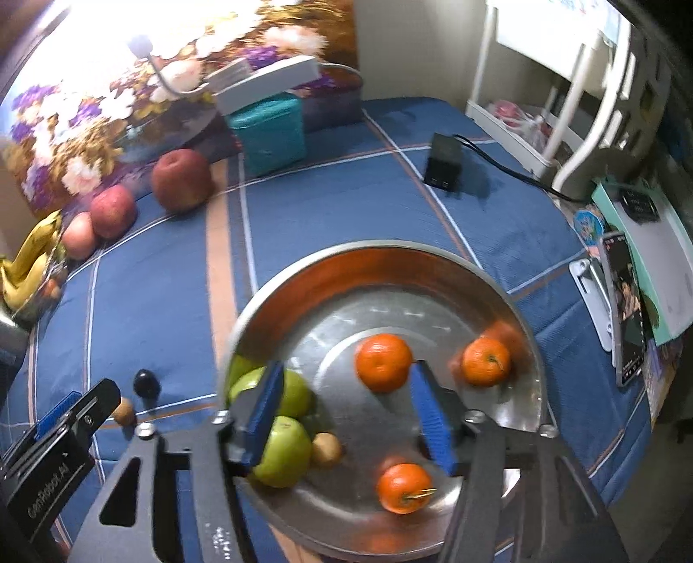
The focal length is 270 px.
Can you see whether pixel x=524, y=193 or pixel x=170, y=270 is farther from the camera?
Pixel x=524, y=193.
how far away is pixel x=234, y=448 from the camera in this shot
0.065 m.
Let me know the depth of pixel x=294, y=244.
0.240 m.
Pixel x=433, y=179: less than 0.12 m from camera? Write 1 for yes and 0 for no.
0
